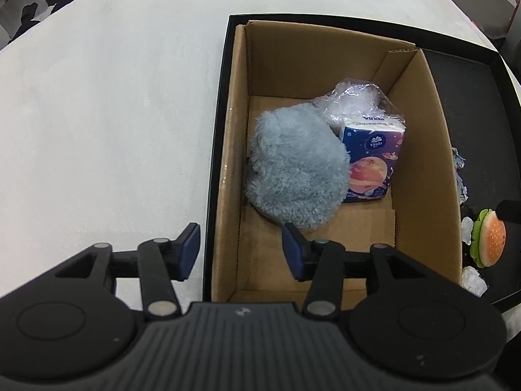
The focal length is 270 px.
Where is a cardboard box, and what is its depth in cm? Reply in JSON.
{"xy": [282, 64], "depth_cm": 20.7}
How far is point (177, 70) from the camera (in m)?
0.290
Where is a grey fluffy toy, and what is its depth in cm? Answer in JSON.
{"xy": [298, 173], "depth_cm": 15.2}
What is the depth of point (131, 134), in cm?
26.5
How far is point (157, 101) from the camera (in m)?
0.277
